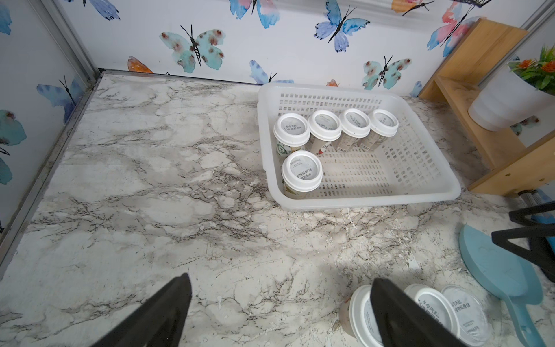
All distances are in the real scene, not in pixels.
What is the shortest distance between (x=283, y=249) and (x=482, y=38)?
0.770 meters

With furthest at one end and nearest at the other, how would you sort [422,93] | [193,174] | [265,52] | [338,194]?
[422,93] > [265,52] > [338,194] > [193,174]

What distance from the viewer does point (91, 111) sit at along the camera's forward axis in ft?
1.362

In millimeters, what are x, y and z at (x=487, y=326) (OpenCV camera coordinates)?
(286, 194, 267)

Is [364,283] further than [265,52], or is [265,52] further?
[265,52]

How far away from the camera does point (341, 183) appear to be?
426mm

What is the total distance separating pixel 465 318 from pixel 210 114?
574 millimetres

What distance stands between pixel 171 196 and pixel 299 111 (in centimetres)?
30.9

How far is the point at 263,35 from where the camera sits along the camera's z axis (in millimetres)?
491

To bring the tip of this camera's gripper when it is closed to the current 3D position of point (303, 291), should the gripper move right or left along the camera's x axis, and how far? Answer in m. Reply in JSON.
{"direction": "right", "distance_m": 0.038}

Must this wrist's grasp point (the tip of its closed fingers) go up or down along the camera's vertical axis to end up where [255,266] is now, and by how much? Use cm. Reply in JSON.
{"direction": "down", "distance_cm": 8.6}

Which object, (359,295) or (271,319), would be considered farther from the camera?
(271,319)

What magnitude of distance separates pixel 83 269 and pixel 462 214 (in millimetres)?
722

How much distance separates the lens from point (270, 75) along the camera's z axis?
1.885ft

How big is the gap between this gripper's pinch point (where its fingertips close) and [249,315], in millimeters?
236

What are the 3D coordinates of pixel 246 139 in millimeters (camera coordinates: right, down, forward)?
(-76, -80, 446)

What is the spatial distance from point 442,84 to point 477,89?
13.5 centimetres

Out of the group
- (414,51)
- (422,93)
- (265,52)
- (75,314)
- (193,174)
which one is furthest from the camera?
(422,93)

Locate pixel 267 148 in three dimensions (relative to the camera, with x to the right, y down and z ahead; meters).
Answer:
(-0.020, -0.043, 0.312)

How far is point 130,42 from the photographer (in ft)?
1.523

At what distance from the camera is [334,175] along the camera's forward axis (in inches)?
17.07

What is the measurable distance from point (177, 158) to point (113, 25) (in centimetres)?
33.0

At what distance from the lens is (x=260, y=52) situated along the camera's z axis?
1.715 feet

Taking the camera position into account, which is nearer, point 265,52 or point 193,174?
point 193,174

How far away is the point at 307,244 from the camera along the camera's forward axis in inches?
13.76

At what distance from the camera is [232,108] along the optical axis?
0.492m

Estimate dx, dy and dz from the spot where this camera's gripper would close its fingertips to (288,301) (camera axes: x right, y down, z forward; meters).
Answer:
(0.013, 0.129, 0.204)
